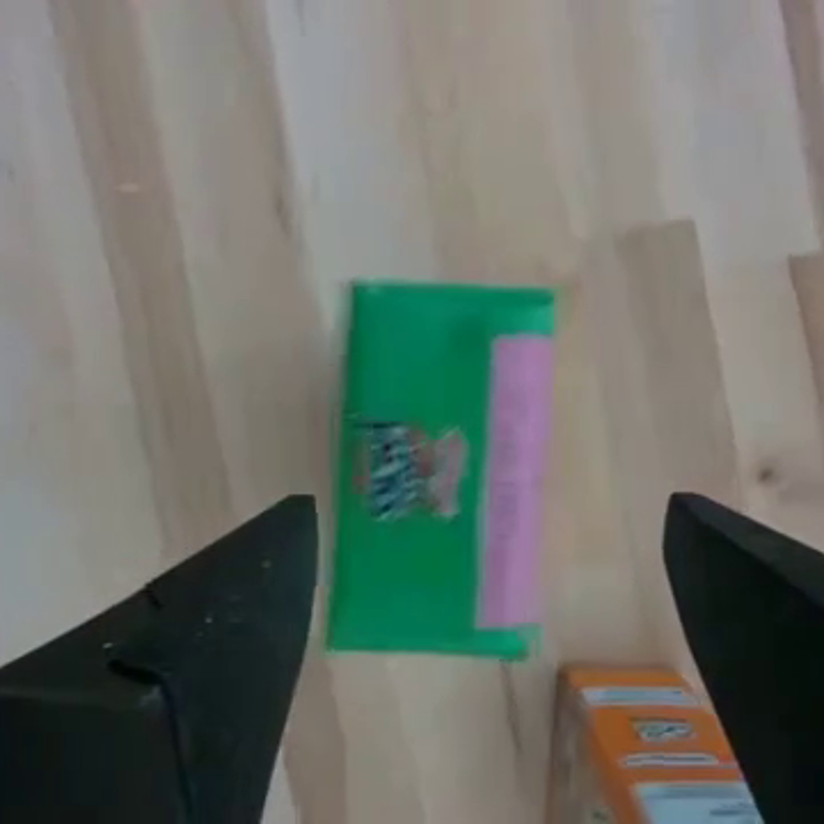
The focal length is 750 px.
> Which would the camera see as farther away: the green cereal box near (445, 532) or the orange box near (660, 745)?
The orange box.
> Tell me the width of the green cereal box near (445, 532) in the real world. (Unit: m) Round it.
0.04m.
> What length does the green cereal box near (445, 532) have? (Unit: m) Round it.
0.07m.
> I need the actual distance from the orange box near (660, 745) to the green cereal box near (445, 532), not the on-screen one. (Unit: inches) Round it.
5in.
